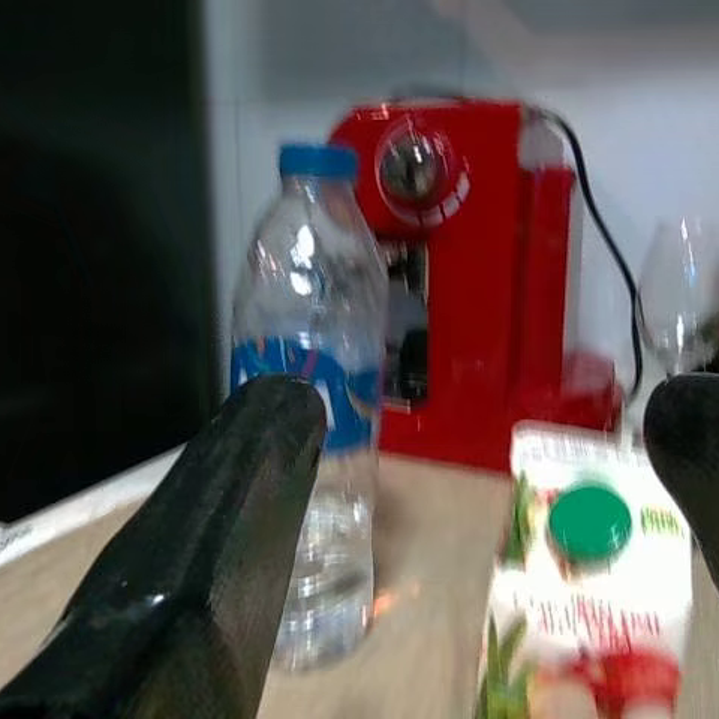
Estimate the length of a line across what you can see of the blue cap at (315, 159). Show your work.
Physical size ≈ 2.9 cm
Endpoints: (279, 157), (356, 163)
Apparent size = √((356 - 279)² + (163 - 157)²) = 77 px
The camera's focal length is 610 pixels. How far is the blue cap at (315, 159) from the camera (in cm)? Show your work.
Distance = focal length · physical size / apparent size = 610 · 2.9 / 77 = 23.0 cm
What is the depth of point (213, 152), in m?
0.744
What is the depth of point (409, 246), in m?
0.493
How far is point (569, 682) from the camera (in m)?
0.202
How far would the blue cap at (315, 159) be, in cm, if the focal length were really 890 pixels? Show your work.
Distance = focal length · physical size / apparent size = 890 · 2.9 / 77 = 33.5 cm
